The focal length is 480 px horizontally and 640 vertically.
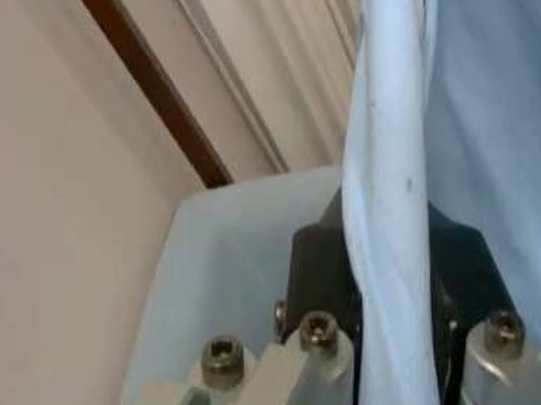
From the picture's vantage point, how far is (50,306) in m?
0.60

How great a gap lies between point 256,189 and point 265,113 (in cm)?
49.8

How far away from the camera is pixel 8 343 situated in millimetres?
537

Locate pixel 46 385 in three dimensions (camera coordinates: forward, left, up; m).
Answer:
(0.559, 0.247, -0.154)

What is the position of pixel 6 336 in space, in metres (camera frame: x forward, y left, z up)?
(0.538, 0.278, -0.108)

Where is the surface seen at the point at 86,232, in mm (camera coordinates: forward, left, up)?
(692, 251, -33)

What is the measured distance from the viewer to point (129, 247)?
29.66 inches

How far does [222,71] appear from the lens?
1.25 metres

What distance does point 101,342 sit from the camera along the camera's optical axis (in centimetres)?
64.8

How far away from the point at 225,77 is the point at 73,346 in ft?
2.50

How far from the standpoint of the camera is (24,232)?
23.79 inches

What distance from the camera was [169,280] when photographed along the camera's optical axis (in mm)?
742

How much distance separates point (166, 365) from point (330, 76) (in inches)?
30.26

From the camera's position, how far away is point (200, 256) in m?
0.76

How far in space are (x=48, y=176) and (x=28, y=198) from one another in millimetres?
47

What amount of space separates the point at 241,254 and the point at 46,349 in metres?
0.31

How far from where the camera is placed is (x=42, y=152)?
0.67 meters

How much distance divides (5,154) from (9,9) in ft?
0.60
